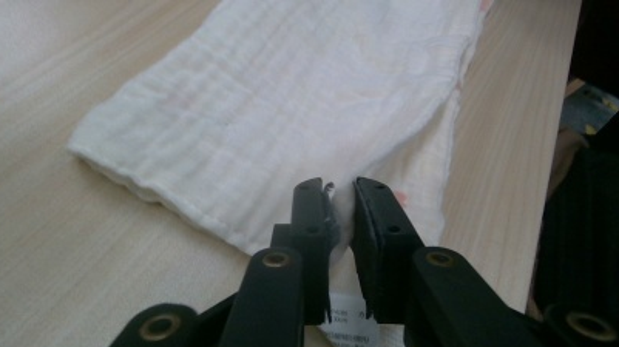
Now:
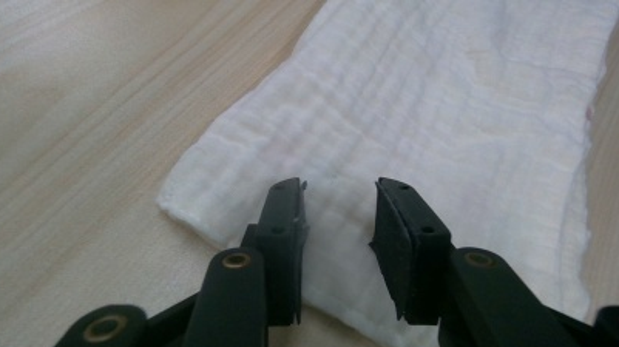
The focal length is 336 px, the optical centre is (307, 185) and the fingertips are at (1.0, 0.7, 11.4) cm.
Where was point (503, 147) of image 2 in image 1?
[378, 105]
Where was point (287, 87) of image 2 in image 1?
[184, 57]
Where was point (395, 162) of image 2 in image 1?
[281, 118]
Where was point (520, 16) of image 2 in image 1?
[401, 8]
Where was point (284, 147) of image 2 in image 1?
[181, 103]
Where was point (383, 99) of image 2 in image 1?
[272, 68]
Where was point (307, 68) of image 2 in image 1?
[203, 42]
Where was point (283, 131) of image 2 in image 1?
[179, 90]
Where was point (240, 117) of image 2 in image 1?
[142, 80]
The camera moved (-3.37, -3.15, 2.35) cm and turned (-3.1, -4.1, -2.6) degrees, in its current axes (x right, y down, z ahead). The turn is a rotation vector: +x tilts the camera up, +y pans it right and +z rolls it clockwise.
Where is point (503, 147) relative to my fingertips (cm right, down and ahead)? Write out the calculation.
Same point in image 1: (378, 105)
Lens distortion: small
With the camera's turn undone = (378, 105) rotated by (3.1, 4.1, 2.6) degrees = (409, 88)
Disparity in x = 409 − 503 = -94 px
Pixels from centre = 409 − 307 = 102 px
Depth = (focal length × move right − pixels from centre × move ahead) / disparity = (336 × (-3.37) − 102 × 2.35) / (-94) = (-1132.32 − 239.7) / (-94) = -1372.02 / (-94) = 14.6 cm
Right of the camera = (x − centre x) × depth / focal length = (503 − 307) × 14.6 / 336 = 8.5 cm
Down from the camera = (y − centre y) × depth / focal length = (147 − 185) × 14.6 / 336 = -1.7 cm
Offset = (right, down, depth) − fingertips = (8.5, -1.7, 14.6) − (1.0, 0.7, 11.4) = (7.5, -2.4, 3.2) cm
Would closing now pinch that exact spot? no
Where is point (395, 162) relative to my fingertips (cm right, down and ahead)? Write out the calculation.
Same point in image 1: (281, 118)
Lens distortion: small
With the camera's turn undone = (281, 118) rotated by (3.1, 4.1, 2.6) degrees = (308, 98)
Disparity in x = 308 − 395 = -87 px
Pixels from centre = 308 − 307 = 1 px
Depth = (focal length × move right − pixels from centre × move ahead) / disparity = (336 × (-3.37) − 1 × 2.35) / (-87) = (-1132.32 − 2.35) / (-87) = -1134.67 / (-87) = 13.0 cm
Right of the camera = (x − centre x) × depth / focal length = (395 − 307) × 13.0 / 336 = 3.4 cm
Down from the camera = (y − centre y) × depth / focal length = (162 − 185) × 13.0 / 336 = -0.9 cm
Offset = (right, down, depth) − fingertips = (3.4, -0.9, 13.0) − (1.0, 0.7, 11.4) = (2.4, -1.6, 1.6) cm
Would closing now pinch that exact spot? no
